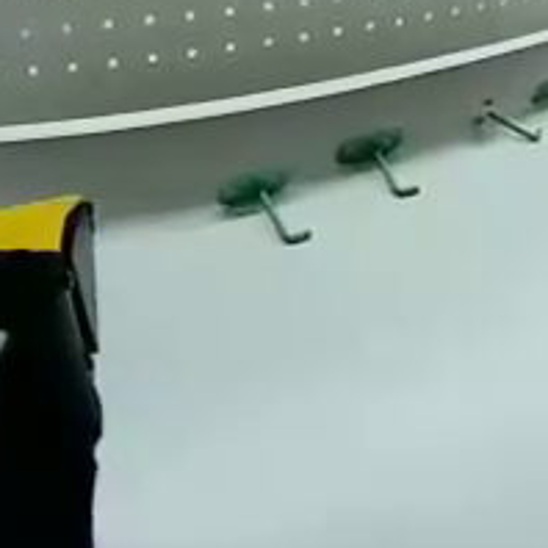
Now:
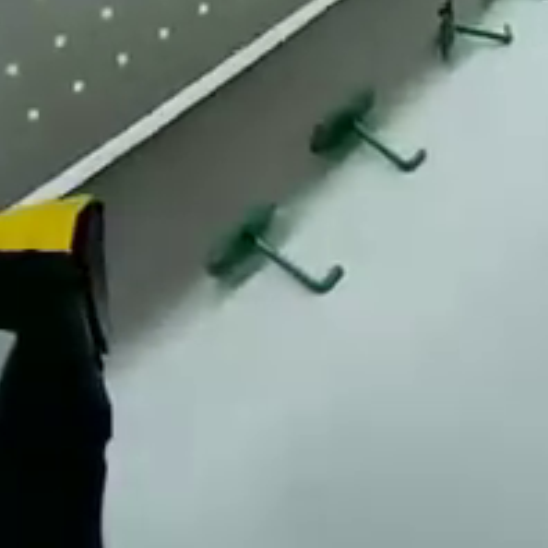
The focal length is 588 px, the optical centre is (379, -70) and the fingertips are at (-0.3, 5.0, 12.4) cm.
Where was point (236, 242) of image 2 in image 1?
[246, 189]
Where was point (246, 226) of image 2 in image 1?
[258, 180]
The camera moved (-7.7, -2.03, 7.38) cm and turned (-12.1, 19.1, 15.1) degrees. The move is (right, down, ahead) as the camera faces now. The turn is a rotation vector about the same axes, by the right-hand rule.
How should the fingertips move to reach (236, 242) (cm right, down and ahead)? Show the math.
Same point in image 1: (246, 189)
Lens distortion: too large to triangulate
Depth by eye ~ 20.8 cm
Right of the camera ~ -5.7 cm
Down from the camera ~ 12.6 cm
Offset = (right, down, depth) - fingertips = (-5.7, 12.6, 20.8) - (-0.3, 5.0, 12.4) = (-5.4, 7.6, 8.4) cm
Between the fingers? no
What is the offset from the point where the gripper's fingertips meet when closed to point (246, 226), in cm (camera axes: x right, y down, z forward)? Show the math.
Same point in image 1: (258, 180)
Lens distortion: too large to triangulate
Depth by eye ~ 21.2 cm
Right of the camera ~ -5.4 cm
Down from the camera ~ 12.0 cm
Offset = (right, down, depth) - fingertips = (-5.4, 12.0, 21.2) - (-0.3, 5.0, 12.4) = (-5.1, 7.0, 8.8) cm
Between the fingers? no
